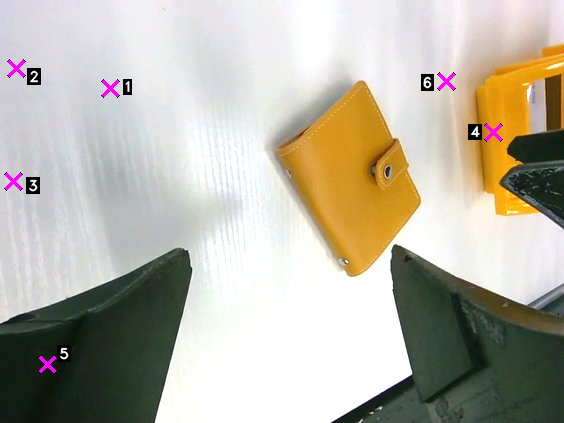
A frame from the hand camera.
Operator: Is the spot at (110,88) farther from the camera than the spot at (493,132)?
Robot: No
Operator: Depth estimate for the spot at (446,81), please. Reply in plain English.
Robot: Somewhere near 27.6 centimetres.
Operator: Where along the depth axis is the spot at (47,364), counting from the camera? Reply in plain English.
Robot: Looks like 6.3 centimetres.
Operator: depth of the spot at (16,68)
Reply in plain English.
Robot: Roughly 13.4 centimetres.
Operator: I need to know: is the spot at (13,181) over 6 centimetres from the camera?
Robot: Yes
